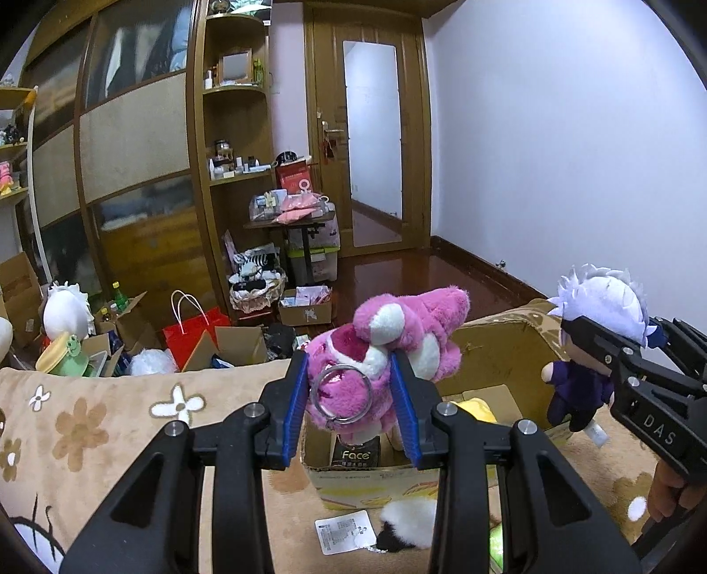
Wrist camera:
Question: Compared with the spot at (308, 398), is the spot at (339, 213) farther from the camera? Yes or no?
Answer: yes

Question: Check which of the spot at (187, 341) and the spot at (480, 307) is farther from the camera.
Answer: spot at (480, 307)

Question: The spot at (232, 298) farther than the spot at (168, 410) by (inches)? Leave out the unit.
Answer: 34.2

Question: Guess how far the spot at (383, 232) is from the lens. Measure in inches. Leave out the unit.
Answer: 82.2

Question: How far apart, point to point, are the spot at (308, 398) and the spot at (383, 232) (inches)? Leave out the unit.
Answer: 81.1

